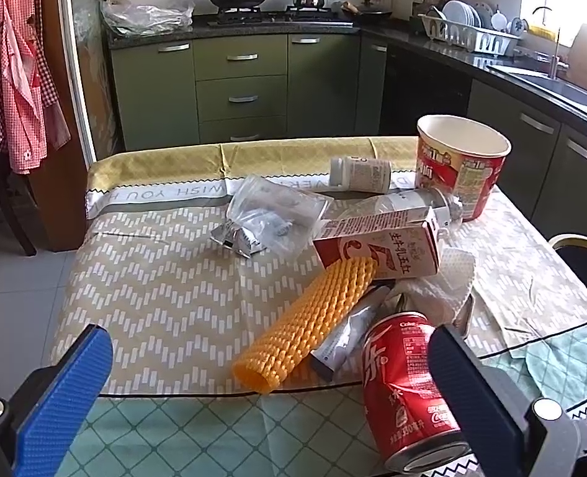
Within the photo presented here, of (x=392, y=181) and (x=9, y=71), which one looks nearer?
(x=392, y=181)

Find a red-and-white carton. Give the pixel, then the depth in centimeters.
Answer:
(378, 247), 33.3 centimeters

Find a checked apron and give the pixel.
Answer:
(15,58)

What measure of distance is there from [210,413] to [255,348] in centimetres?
6.3

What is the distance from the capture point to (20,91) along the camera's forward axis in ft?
3.073

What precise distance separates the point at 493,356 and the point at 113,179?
0.549 meters

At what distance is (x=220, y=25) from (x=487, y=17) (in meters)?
1.299

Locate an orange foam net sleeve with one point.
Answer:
[304, 326]

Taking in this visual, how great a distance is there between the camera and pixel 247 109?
1.872 metres

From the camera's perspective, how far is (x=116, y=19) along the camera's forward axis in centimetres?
140.5

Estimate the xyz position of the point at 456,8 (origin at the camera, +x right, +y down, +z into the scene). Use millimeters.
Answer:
(802, -1084, 1467)

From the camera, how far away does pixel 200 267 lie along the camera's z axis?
15.56 inches

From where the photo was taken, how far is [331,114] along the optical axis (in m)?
2.003

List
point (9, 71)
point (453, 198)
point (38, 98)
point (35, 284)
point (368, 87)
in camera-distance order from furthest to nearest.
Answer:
point (368, 87) → point (35, 284) → point (38, 98) → point (9, 71) → point (453, 198)

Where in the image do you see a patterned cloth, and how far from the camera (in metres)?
(161, 289), 0.366 metres

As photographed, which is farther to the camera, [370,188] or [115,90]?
[115,90]

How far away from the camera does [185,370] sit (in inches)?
11.54

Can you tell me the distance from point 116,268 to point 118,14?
1581 mm

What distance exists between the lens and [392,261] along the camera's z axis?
0.334 meters

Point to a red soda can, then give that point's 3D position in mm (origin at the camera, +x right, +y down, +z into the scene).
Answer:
[403,391], at (72, 99, 226)

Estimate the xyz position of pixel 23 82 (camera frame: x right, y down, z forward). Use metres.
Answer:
(-0.872, -0.502, 0.937)

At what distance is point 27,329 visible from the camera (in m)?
1.115

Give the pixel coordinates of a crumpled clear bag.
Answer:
[273,219]
